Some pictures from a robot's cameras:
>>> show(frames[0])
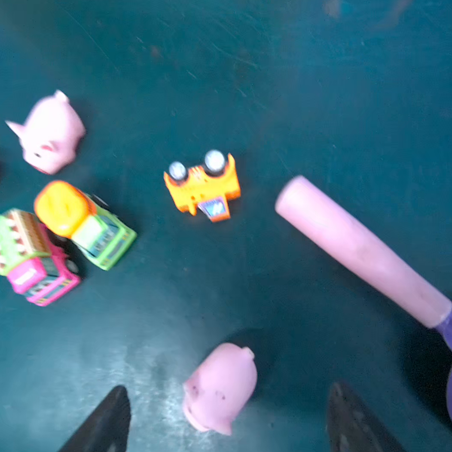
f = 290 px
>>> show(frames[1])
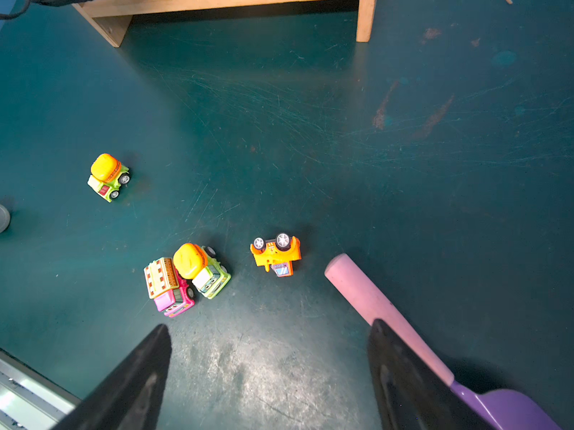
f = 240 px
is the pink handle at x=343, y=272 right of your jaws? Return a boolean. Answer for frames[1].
True

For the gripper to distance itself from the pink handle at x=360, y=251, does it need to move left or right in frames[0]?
Left

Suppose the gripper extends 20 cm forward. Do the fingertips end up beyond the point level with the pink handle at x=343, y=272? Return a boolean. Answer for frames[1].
True

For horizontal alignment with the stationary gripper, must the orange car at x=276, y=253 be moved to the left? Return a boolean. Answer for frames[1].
True

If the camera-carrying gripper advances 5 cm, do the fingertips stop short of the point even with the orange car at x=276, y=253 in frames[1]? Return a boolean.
True

